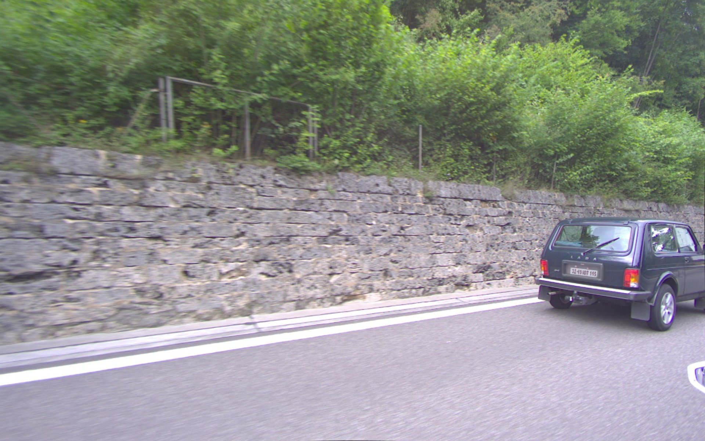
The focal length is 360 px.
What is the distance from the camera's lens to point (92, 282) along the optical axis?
450cm

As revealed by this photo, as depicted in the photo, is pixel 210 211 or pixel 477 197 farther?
pixel 477 197

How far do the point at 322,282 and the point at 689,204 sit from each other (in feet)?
60.2

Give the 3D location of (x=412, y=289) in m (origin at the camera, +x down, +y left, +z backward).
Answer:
(1.22, -1.09, -6.92)

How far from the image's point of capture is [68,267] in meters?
4.45

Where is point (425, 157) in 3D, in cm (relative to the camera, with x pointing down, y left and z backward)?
(-147, -163, -844)

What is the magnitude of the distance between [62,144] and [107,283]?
85.8 inches

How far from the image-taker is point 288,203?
6091 mm

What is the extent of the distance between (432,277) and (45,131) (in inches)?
258

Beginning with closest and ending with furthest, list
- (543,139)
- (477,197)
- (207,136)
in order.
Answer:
1. (207,136)
2. (477,197)
3. (543,139)

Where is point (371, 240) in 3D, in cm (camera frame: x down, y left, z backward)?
(31, -31, -678)

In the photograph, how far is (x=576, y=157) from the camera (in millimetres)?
11144

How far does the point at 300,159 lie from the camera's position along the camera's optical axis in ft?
21.2

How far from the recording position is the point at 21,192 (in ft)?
14.4

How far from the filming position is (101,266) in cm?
461

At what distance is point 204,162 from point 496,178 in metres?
7.25

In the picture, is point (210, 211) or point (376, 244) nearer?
point (210, 211)

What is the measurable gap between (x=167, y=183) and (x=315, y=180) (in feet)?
7.81

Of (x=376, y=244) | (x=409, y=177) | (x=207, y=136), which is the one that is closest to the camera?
(x=207, y=136)

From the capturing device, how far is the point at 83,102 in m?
5.11

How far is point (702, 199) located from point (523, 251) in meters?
18.0

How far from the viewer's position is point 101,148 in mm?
4892

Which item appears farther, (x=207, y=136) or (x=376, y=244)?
(x=376, y=244)
